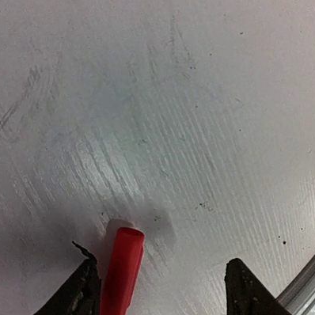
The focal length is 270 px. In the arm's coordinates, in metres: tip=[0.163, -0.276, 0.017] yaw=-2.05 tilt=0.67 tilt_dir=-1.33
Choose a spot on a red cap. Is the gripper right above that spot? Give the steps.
Red cap: at (121, 273)
Spot straight below the gripper: (142, 250)
Gap right in the image ≈ -0.013 m
Gap up in the image ≈ -0.006 m
Image right, in the arm's axes = (cos(yaw), sin(yaw)) = (cos(-2.05), sin(-2.05)) = (-0.461, -0.887)
Image up, in the arm's axes = (-sin(yaw), cos(yaw)) = (0.887, -0.461)
Move = gap right × image right + gap up × image up = -0.013 × (-0.461, -0.887) + (-0.006) × (0.887, -0.461) = (0.001, 0.014) m
Goal = tip + move = (0.163, -0.276) + (0.001, 0.014) = (0.164, -0.262) m
Distance to move = √(0.001² + 0.014²) = 0.014 m
Lined up (within 0.02 m)? 0.014 < 0.02, so yes
